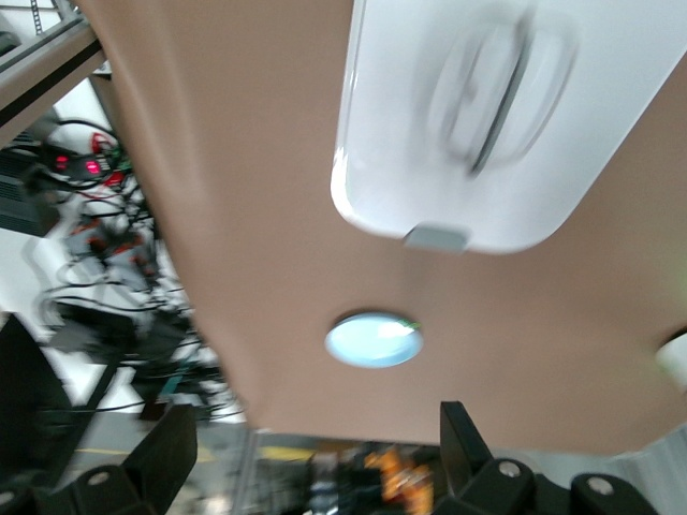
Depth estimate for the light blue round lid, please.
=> About 85.9cm
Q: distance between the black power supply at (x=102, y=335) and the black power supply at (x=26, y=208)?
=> About 39.7cm
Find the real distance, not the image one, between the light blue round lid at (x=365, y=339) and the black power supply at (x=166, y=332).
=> About 43.5cm
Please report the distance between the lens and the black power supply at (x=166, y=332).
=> About 90.7cm
